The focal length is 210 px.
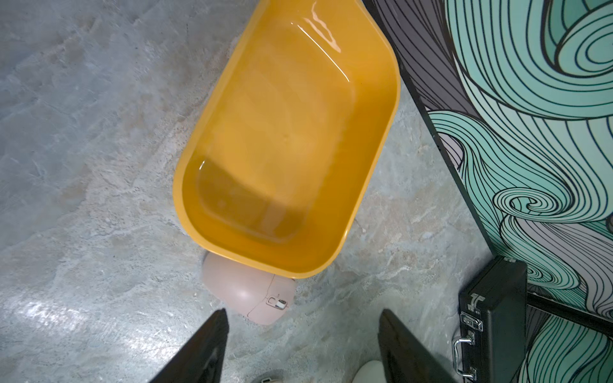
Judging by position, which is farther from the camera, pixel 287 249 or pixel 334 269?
pixel 334 269

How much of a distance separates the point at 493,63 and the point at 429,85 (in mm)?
82

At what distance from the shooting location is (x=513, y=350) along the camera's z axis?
537mm

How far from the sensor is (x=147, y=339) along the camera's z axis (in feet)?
0.66

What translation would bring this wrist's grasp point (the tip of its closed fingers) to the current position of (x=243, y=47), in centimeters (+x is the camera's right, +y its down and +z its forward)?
(-4.2, -14.9, 5.6)

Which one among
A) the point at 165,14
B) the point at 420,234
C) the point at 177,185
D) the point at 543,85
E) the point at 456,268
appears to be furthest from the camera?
the point at 456,268

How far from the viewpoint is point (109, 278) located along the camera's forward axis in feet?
0.60

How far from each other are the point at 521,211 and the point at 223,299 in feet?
2.03

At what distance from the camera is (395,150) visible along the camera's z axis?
342mm

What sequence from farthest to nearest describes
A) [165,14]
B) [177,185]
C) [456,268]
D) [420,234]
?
[456,268]
[420,234]
[165,14]
[177,185]

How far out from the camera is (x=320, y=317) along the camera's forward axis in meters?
0.30

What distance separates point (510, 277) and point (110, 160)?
0.75 meters

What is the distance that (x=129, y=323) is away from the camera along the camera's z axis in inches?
7.60

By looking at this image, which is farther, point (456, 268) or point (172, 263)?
point (456, 268)

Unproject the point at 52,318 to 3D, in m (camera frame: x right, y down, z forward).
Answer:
(-0.197, 0.091, 0.168)

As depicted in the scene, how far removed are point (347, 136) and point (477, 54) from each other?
216mm

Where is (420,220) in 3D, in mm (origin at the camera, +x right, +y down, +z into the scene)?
(217, 43, 394)

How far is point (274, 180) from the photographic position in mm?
245

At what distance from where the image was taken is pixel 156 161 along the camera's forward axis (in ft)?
0.63

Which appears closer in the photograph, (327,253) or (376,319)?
(327,253)

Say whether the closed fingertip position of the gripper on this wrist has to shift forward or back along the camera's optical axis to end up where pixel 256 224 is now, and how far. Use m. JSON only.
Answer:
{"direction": "forward", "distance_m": 0.144}

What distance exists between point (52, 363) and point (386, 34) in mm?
513

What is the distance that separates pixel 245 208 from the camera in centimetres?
23.2

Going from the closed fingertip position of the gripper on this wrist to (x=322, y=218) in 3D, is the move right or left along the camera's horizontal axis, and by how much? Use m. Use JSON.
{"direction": "right", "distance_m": 0.024}

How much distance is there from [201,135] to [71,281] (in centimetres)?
15.7

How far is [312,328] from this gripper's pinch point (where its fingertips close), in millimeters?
234

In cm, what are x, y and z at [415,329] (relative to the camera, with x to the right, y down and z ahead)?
(22.5, 25.0, 42.5)
